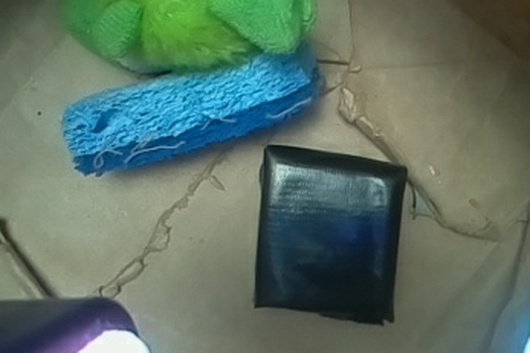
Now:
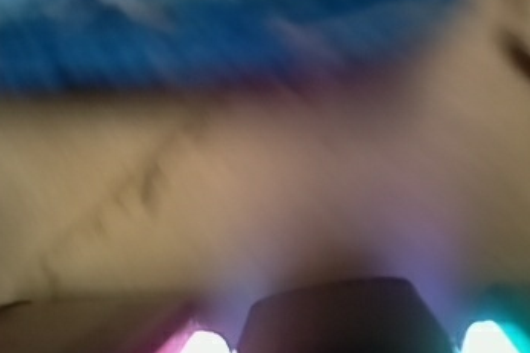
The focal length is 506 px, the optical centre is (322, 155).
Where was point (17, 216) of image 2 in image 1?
[151, 204]
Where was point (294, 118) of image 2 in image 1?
[259, 152]
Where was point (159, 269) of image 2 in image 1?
[212, 219]
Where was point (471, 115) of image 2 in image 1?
[330, 144]
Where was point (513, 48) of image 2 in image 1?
[345, 115]
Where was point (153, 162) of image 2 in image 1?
[205, 176]
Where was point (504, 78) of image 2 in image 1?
[342, 127]
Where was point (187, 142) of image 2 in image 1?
[218, 167]
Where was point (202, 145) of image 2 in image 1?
[224, 167]
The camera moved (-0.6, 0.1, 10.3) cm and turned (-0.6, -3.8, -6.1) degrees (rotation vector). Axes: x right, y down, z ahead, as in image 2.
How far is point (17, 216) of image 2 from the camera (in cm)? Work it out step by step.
Same point in image 1: (151, 204)
Lens distortion: too large to triangulate
Estimated depth ≈ 6.6 cm
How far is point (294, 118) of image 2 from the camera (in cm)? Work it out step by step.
Same point in image 1: (259, 152)
Lens distortion: small
Corrected for the turn = (259, 152) rotated by (0.6, 3.8, 6.1) degrees = (294, 142)
Parallax in y = 142 - 118 = 24 px
Pixels from centre = 142 - 155 = -13 px
Depth = (focal length · move down - pixels from centre · move ahead) / parallax = (506 · 0.1 - (-13) · 10.3) / 24 = (50.6 - (-133.9)) / 24 = 184.5 / 24 = 7.7 cm
